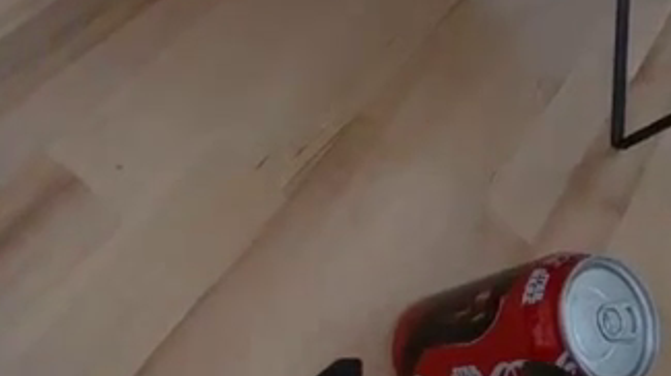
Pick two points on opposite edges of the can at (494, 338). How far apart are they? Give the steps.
Real span ≈ 13.1 cm
Endpoints: (392, 354), (655, 313)
Apparent span = sqrt((655 - 392)^2 + (354 - 313)^2) = 266 px
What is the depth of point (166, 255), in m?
0.307
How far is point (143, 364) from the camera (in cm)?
29.2
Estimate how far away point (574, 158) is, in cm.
46.1
